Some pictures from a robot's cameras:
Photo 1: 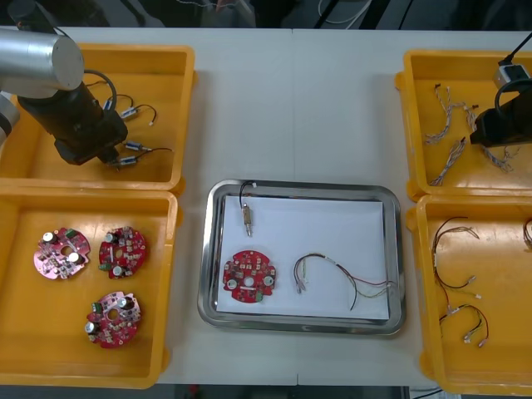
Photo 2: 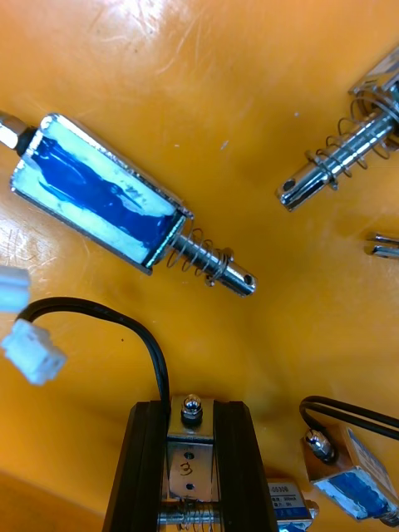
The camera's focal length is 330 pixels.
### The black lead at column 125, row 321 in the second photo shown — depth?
3.4 inches

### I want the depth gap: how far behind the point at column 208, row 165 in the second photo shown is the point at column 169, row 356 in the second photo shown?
0.9 inches

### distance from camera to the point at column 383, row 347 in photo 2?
3.5 inches

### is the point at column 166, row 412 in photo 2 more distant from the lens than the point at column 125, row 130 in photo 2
yes

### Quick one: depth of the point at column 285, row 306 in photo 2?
3.3 inches

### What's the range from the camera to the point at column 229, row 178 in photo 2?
2.8 inches

